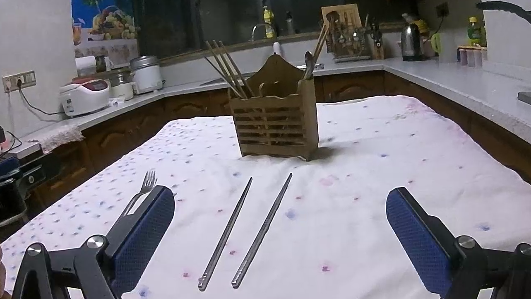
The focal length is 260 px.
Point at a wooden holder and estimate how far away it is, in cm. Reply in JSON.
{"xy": [276, 124], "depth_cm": 45.1}
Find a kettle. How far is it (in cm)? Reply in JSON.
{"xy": [412, 45], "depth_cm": 132.6}
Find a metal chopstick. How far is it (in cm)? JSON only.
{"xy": [246, 262], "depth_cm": 22.1}
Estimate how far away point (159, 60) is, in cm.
223.2
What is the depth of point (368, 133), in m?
0.510
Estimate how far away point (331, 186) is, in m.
0.341
